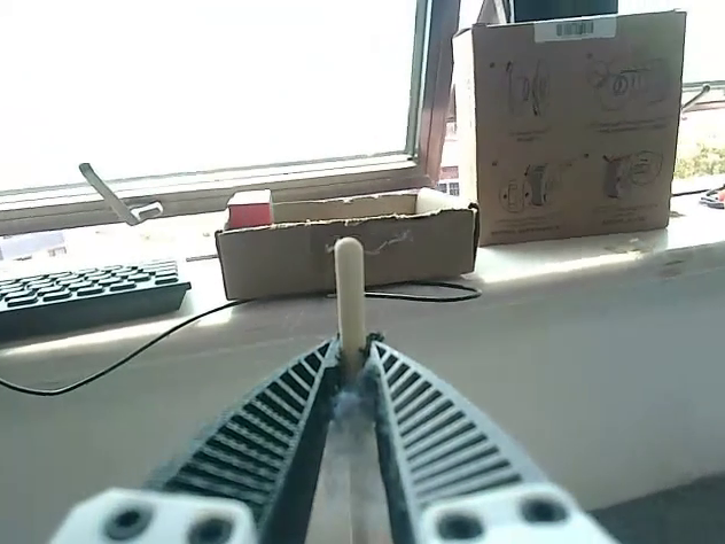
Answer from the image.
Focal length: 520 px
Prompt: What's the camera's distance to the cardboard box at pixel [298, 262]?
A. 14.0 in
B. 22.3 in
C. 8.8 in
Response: A.

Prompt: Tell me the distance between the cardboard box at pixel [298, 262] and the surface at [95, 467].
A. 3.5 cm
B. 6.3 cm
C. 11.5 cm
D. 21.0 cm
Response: D.

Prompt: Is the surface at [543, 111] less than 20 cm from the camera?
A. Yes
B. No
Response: B.

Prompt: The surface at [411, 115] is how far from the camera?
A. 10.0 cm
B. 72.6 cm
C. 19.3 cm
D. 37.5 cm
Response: B.

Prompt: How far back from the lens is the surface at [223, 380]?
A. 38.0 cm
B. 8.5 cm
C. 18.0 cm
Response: A.

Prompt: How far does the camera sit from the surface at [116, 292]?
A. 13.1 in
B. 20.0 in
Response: A.

